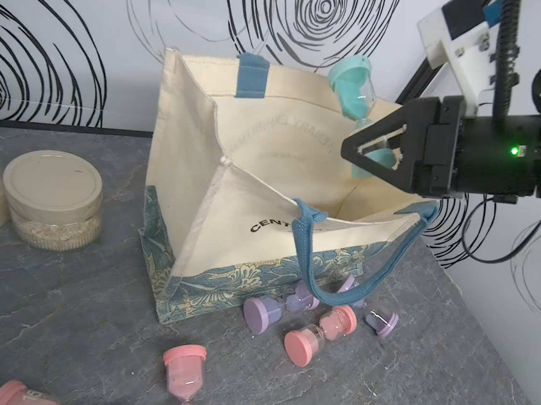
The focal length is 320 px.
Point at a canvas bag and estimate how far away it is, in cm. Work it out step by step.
Pixel: (252, 125)
Edges: (146, 184), (433, 205)
Apparent span = sqrt((433 - 146)^2 + (205 - 184)^2) = 288 px
Actual span: about 31.9 cm
Depth = focal length * actual span / apparent span = 320 * 31.9 / 288 = 35.4 cm
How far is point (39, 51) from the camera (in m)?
0.404
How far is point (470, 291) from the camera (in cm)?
72.9
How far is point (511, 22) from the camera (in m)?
0.190
